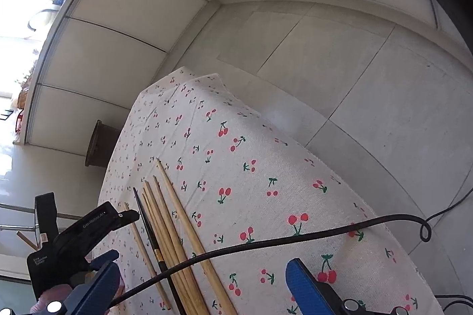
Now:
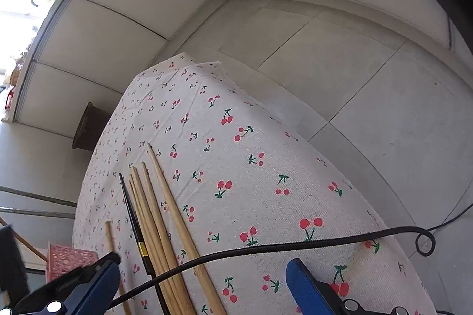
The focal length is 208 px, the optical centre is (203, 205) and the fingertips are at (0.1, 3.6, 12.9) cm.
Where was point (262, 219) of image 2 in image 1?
[257, 219]
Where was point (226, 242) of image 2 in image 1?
[229, 242]
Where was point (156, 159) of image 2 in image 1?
[165, 172]
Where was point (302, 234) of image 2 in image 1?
[290, 229]
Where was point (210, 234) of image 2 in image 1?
[215, 237]
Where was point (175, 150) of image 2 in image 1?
[181, 163]
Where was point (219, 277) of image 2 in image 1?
[225, 274]
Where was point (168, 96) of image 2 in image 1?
[171, 112]
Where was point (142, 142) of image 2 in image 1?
[152, 158]
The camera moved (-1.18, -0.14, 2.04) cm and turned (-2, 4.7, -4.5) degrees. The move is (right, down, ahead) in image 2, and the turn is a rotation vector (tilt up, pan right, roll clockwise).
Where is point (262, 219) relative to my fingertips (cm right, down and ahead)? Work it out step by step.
Same point in image 1: (257, 219)
Lens distortion: small
Corrected for the turn = (257, 219) rotated by (2, -4.7, 4.5) degrees = (238, 215)
Disparity in x = 238 − 262 = -24 px
Pixels from centre = 238 − 203 = 35 px
Depth = (focal length × move right − pixels from centre × move ahead) / disparity = (208 × (-1.18) − 35 × 2.04) / (-24) = (-245.44 − 71.4) / (-24) = -316.84 / (-24) = 13.2 cm
Right of the camera ≈ 3.9 cm
Down from the camera ≈ 0.9 cm
Offset = (right, down, depth) − fingertips = (3.9, 0.9, 13.2) − (0.1, 3.6, 12.9) = (3.8, -2.7, 0.3) cm
Between the fingers? no
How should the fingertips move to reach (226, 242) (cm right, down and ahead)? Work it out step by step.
Same point in image 1: (229, 242)
Lens distortion: small
Corrected for the turn = (229, 242) rotated by (2, -4.7, 4.5) degrees = (209, 236)
Disparity in x = 209 − 226 = -17 px
Pixels from centre = 209 − 203 = 6 px
Depth = (focal length × move right − pixels from centre × move ahead) / disparity = (208 × (-1.18) − 6 × 2.04) / (-17) = (-245.44 − 12.24) / (-17) = -257.68 / (-17) = 15.2 cm
Right of the camera = (x − centre x) × depth / focal length = (226 − 203) × 15.2 / 208 = 1.7 cm
Down from the camera = (y − centre y) × depth / focal length = (242 − 205) × 15.2 / 208 = 2.7 cm
Offset = (right, down, depth) − fingertips = (1.7, 2.7, 15.2) − (0.1, 3.6, 12.9) = (1.6, -0.9, 2.3) cm
Between the fingers? no
